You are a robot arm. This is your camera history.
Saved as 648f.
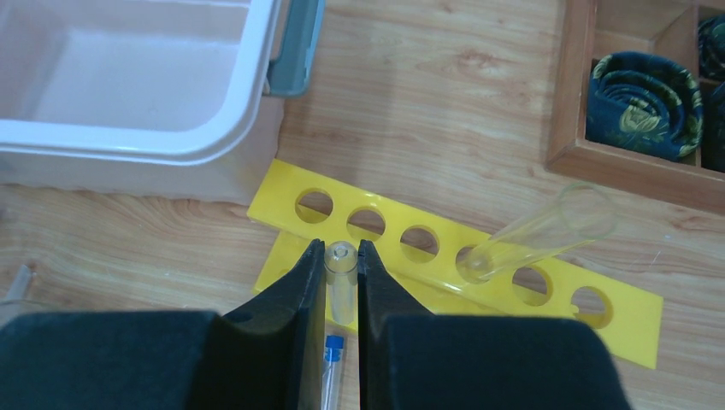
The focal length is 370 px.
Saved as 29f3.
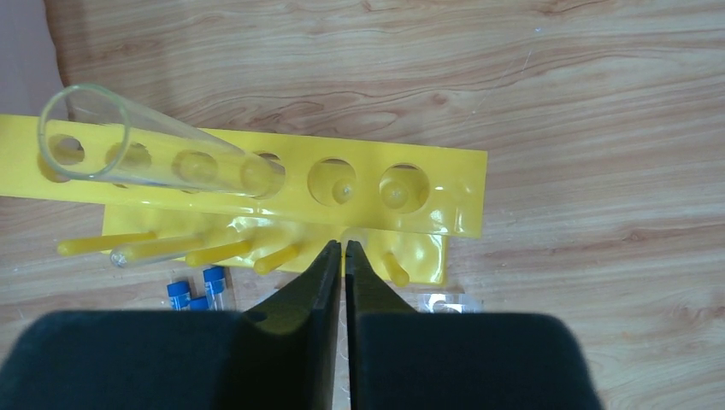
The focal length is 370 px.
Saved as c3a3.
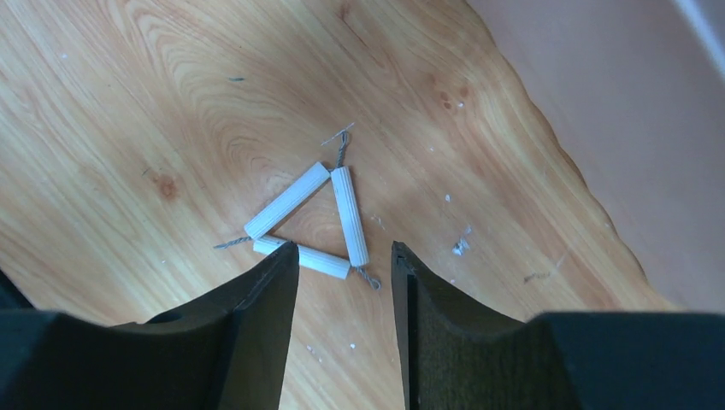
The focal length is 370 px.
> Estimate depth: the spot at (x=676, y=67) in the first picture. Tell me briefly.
It's 11.0 in away.
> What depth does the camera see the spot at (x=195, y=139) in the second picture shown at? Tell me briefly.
4.3 in from the camera.
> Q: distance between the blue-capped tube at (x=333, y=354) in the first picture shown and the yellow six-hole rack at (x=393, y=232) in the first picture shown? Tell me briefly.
Around 4.5 in, point to point.
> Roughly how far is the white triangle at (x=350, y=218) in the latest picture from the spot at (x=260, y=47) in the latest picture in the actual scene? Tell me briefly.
Around 4.2 in.
